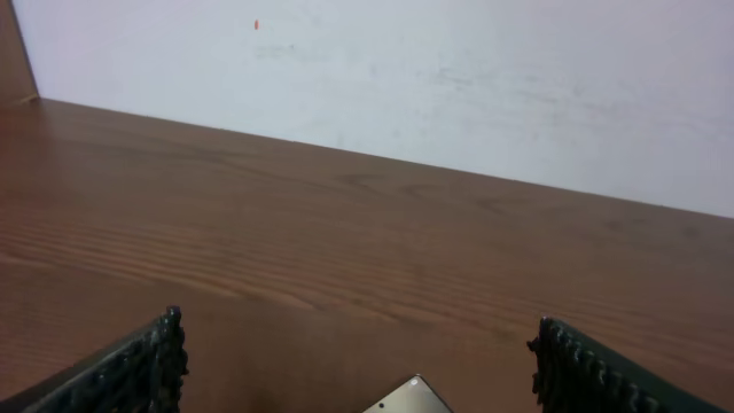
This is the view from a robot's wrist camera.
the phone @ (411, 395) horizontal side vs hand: right
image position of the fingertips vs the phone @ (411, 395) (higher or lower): higher
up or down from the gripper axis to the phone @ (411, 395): down
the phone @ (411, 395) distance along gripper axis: 10 cm
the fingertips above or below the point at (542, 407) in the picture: above
